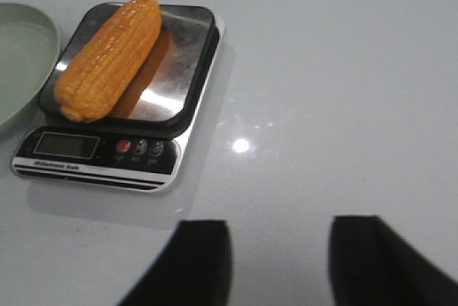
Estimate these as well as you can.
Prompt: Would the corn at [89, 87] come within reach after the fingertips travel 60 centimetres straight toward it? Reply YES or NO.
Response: YES

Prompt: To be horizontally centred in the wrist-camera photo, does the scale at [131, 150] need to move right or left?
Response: right

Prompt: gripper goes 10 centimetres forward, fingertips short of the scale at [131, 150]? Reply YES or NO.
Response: YES

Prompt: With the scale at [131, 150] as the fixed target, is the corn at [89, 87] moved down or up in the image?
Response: down

